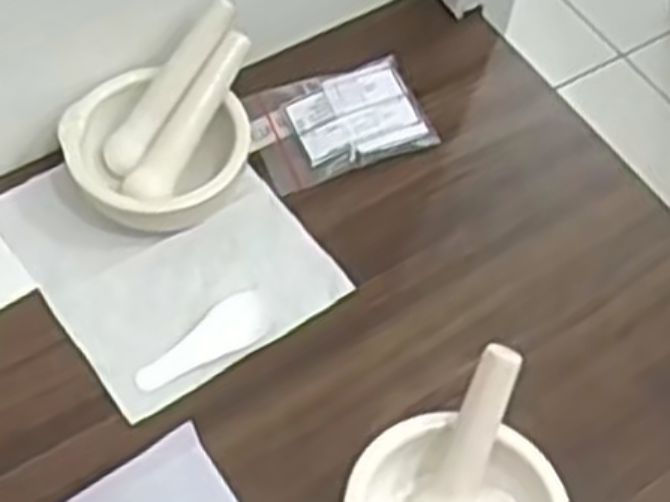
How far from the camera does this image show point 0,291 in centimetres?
59.2

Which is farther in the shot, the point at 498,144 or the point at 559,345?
the point at 498,144

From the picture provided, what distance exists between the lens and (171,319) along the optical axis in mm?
586

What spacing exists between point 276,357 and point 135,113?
0.160 meters

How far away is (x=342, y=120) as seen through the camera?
0.657m

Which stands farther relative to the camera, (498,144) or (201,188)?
(498,144)

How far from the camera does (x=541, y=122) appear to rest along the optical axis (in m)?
0.669

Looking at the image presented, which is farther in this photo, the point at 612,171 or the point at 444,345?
the point at 612,171

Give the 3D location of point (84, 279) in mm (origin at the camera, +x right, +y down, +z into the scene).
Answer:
(-136, 15, 600)

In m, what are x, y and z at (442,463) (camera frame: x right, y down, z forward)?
(0.049, 0.097, 0.508)

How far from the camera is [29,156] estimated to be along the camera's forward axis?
2.059 feet

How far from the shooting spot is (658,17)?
6.440 ft

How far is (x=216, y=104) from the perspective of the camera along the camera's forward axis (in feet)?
2.016

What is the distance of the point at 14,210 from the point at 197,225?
0.344 feet

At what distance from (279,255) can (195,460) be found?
0.127 m

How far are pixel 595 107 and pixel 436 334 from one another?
4.432 ft

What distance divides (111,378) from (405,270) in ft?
0.556

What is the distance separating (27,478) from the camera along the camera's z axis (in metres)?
0.546

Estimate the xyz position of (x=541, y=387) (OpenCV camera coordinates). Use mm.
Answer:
(106, 70, 574)

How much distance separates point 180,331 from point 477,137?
0.705 ft

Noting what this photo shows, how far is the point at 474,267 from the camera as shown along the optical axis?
61.8cm
